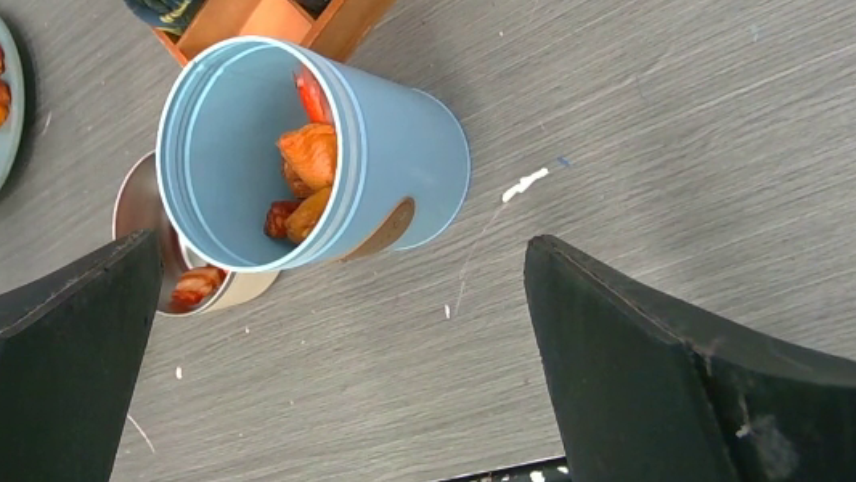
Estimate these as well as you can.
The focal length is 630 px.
**How wide should I open the fingers to get around the light-blue cylinder at (x=402, y=148)?**
89 mm

**What is the depth value of the light-blue cylinder at (x=402, y=148)?**
299 mm

